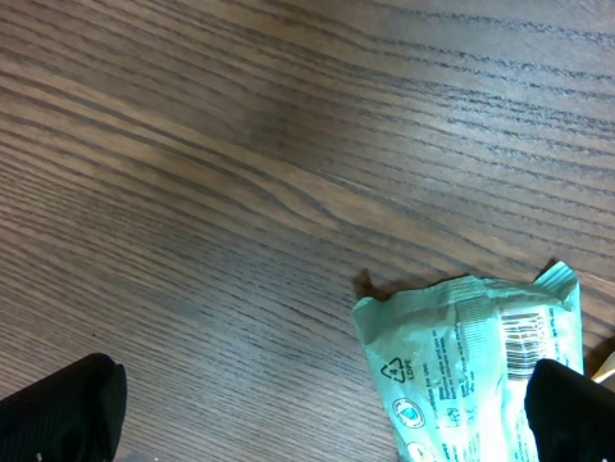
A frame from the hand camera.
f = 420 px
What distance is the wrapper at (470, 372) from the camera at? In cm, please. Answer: The camera is separated from the wrapper at (470, 372) by 14.4 cm.
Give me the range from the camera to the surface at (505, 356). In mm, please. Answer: The surface at (505, 356) is at a depth of 143 mm.
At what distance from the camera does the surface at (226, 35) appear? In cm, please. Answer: From where the picture was taken, the surface at (226, 35) is about 14.7 cm away.
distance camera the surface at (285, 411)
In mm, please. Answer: The camera is separated from the surface at (285, 411) by 188 mm.
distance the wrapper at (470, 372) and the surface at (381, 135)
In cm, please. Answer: The segment joining the wrapper at (470, 372) and the surface at (381, 135) has a length of 9.0 cm.
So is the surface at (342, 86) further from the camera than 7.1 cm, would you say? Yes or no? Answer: Yes.
